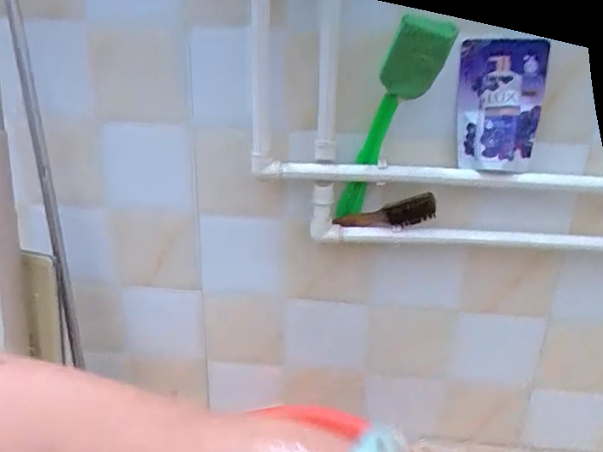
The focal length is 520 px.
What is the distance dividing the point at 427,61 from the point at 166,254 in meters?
0.570

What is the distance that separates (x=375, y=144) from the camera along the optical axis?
75.8 centimetres

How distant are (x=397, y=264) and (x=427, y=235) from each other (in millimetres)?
69

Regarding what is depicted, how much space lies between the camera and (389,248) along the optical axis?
80.6cm

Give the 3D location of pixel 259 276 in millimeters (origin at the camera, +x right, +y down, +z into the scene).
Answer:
(-69, 82, 841)

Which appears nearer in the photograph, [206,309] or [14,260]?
[14,260]

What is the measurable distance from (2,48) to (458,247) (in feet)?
2.176

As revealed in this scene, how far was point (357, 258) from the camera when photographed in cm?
81.8

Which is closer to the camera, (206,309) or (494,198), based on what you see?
(494,198)

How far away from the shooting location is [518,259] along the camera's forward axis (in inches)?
31.49

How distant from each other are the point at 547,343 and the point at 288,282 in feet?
1.417

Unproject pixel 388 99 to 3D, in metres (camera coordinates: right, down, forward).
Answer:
(0.119, -0.173, 0.712)

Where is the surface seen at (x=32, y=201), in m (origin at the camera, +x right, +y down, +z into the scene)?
(-0.389, -0.035, 0.755)

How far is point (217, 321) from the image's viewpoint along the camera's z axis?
89.4 centimetres

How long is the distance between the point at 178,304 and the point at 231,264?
13.3cm

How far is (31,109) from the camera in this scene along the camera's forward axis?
0.628 metres

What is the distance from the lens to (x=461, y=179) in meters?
0.740

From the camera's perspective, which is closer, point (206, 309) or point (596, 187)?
point (596, 187)

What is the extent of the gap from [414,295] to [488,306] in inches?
4.55

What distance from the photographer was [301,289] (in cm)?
85.9

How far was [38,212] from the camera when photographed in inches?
30.28
